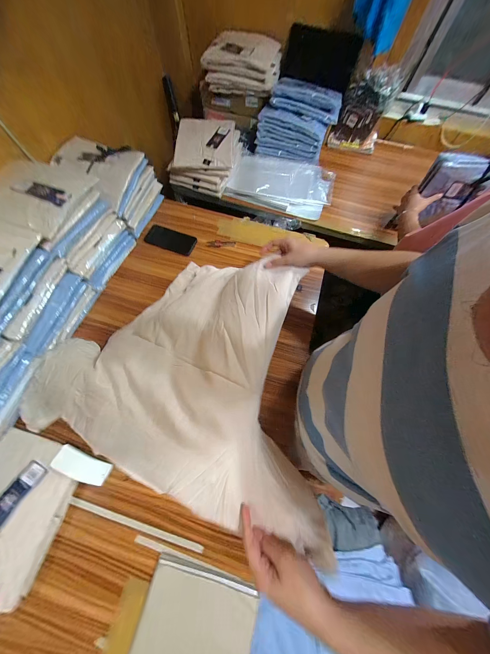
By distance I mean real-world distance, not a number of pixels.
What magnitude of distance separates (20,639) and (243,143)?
1.459 metres

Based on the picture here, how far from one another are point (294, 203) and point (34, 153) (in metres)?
0.842

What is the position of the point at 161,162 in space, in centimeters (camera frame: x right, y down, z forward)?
(-52.5, -103.5, 131.7)

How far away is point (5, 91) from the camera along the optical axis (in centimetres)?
50.5

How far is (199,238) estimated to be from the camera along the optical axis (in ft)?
2.403

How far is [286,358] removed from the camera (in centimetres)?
59.9

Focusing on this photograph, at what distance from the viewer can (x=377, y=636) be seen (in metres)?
0.252

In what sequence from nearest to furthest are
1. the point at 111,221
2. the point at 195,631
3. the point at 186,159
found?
1. the point at 195,631
2. the point at 111,221
3. the point at 186,159

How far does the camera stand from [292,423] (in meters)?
0.550

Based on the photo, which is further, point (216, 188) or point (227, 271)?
point (216, 188)

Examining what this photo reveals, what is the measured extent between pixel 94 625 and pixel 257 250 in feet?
3.125

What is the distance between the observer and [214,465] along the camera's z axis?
0.413 metres

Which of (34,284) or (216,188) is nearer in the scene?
(34,284)

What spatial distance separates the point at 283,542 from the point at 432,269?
1.523ft

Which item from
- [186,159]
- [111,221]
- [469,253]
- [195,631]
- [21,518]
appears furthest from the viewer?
[186,159]

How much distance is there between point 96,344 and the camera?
0.571 m

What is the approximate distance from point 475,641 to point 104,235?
38.37 inches

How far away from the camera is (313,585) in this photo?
0.292 metres

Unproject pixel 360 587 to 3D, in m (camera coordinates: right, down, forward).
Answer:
(0.323, 0.729, 0.585)

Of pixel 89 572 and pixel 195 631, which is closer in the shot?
pixel 195 631

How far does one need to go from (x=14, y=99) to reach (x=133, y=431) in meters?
0.866

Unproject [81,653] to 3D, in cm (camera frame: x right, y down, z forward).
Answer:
(-30.3, 60.3, 38.6)

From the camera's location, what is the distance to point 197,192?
32.09 inches
